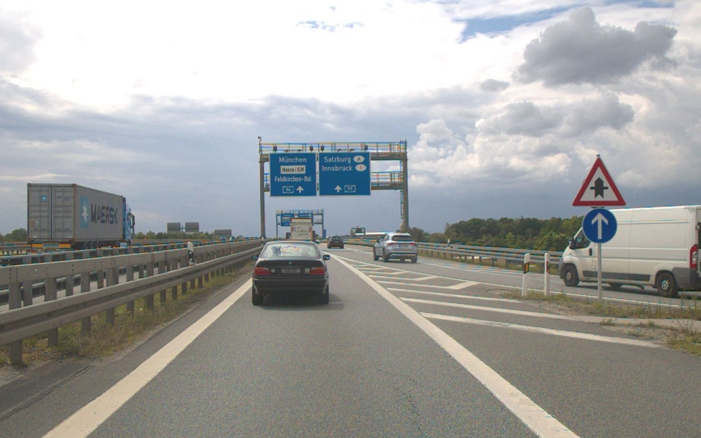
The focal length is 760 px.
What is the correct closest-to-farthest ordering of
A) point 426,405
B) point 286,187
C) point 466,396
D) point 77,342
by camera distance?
1. point 426,405
2. point 466,396
3. point 77,342
4. point 286,187

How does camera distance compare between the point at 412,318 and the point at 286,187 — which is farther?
the point at 286,187

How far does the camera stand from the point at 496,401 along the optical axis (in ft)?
23.2

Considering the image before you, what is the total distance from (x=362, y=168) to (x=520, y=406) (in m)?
70.2

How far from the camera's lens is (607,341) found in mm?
10910

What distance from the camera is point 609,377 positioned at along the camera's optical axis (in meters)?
8.17

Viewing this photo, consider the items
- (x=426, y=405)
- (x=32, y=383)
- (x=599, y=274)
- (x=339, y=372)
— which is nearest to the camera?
(x=426, y=405)

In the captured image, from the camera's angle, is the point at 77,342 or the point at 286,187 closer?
the point at 77,342

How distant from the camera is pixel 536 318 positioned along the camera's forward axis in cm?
1384

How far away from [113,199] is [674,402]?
148ft

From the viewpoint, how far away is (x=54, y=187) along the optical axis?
3800cm

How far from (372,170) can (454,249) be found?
2949 cm

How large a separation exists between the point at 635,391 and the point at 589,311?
8.73 metres

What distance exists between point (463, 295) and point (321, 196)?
57.7 meters

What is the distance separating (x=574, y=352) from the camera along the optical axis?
9939 millimetres

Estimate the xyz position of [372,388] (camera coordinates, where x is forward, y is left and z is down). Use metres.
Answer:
(7.66, -0.22, 1.64)

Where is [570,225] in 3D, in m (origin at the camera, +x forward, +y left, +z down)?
(16.68, -4.81, 0.13)

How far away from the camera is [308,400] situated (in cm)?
704

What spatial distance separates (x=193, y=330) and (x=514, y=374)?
19.0ft

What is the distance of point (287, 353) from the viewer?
32.5 ft

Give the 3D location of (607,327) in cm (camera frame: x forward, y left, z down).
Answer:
(1297, -436, 176)

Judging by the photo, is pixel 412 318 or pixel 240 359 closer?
pixel 240 359

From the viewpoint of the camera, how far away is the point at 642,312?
49.9ft
